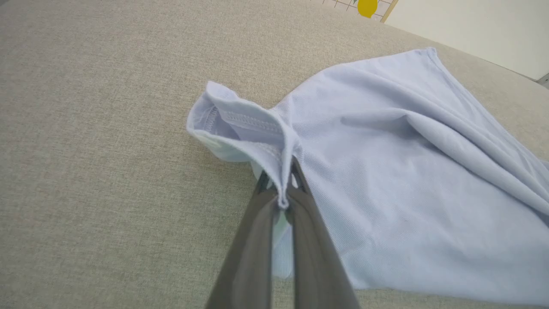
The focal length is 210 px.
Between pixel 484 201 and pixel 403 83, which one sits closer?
pixel 484 201

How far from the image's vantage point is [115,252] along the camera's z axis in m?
0.137

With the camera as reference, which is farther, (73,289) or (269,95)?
(269,95)

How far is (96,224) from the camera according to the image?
5.52 inches

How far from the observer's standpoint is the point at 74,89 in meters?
0.176

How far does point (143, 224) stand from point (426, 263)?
21.2 centimetres

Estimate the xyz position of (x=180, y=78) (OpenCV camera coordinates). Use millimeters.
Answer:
(-91, -66, 202)

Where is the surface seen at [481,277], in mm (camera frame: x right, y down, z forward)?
(171, 109, 161)

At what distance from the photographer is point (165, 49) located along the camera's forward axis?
0.709 ft

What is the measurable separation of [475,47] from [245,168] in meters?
1.508

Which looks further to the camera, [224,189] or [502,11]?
[502,11]

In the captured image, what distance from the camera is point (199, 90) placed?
0.658 ft

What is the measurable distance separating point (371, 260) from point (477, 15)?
1.370m

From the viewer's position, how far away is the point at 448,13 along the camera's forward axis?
3.072 feet

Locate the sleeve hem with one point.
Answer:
[257, 128]

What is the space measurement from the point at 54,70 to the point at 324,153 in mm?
261

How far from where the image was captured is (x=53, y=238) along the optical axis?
5.20 inches

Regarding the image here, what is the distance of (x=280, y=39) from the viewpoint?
26.4cm
